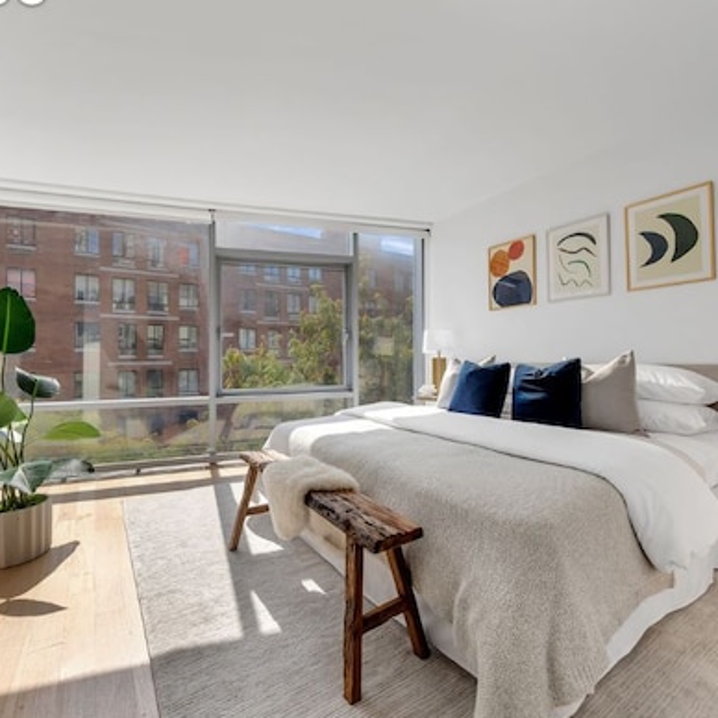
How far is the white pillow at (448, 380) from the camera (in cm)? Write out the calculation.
Edges: (456, 358), (440, 408)
Physical size ≈ 39.1 cm
Size in the image = √((456 − 440)² + (408 − 358)²) = 52 px
Focal length ≈ 450 px
Distance from the camera = focal length × physical size / size in the image = 450 × 39.1 / 52 = 338.4 cm
